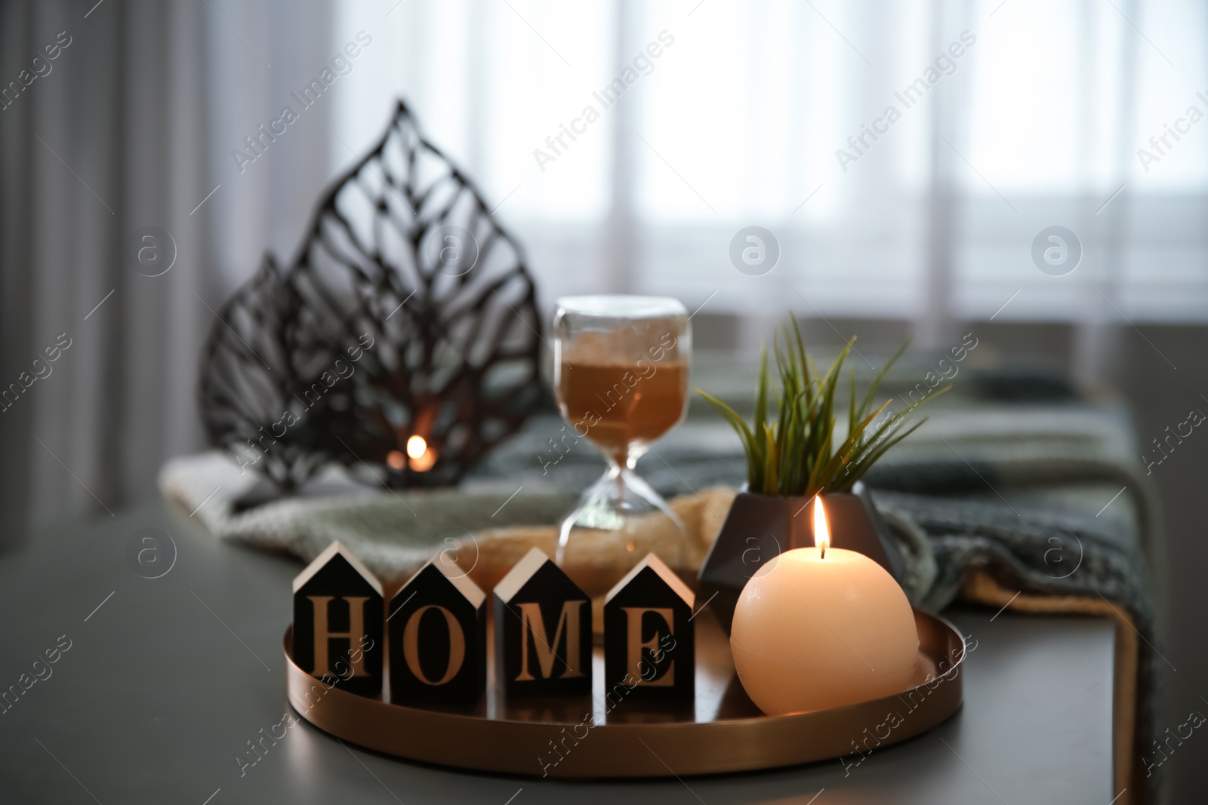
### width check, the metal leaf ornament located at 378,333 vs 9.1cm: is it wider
Yes.

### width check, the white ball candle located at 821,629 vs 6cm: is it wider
Yes.

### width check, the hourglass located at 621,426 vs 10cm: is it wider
No.

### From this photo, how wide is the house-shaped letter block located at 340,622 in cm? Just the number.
4

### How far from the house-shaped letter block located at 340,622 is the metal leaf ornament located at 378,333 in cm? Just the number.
43

